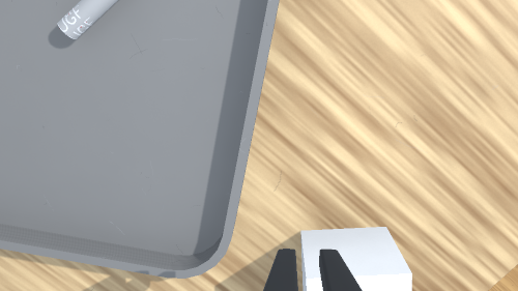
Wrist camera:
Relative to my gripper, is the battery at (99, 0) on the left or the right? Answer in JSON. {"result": "left"}
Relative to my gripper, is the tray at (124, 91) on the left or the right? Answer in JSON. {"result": "left"}
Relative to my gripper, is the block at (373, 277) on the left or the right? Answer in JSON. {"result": "right"}
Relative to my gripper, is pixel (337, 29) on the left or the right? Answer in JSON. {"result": "right"}
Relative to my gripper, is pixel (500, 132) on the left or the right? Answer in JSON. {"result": "right"}
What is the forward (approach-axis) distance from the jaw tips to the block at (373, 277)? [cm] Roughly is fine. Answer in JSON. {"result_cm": 4}
